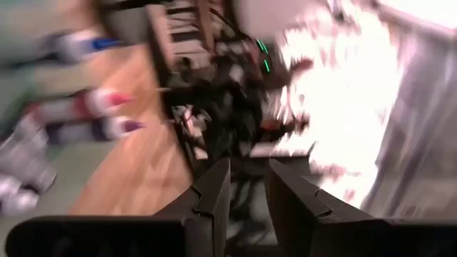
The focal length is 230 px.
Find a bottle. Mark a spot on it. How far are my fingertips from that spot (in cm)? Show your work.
Where the fingertips would meet: at (251, 171), depth ≈ 11.0 cm
Bottle: at (107, 128), depth ≈ 27.0 cm
Forward = object depth − fingertip depth = 27.0 − 11.0 = 16.0 cm
Right of the fingertips ≈ -15.4 cm
Down from the fingertips ≈ -2.2 cm
Distance = √(forward² + right² + down²) = √(16.0² + (-15.4)² + (-2.2)²) = 22.3 cm
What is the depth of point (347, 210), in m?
0.060
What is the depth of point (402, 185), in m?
2.493
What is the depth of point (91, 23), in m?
0.378
